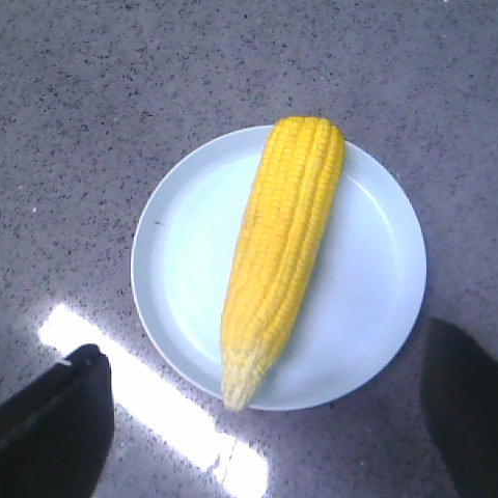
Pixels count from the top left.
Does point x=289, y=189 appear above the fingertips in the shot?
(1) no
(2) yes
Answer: (2) yes
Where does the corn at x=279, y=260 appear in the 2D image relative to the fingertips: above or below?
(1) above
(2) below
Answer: (1) above
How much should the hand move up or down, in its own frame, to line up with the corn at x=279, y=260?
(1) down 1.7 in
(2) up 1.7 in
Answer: (1) down 1.7 in
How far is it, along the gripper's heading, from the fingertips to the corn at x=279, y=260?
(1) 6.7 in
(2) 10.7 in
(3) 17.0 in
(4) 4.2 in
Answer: (1) 6.7 in
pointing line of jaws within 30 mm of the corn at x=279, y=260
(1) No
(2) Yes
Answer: (1) No
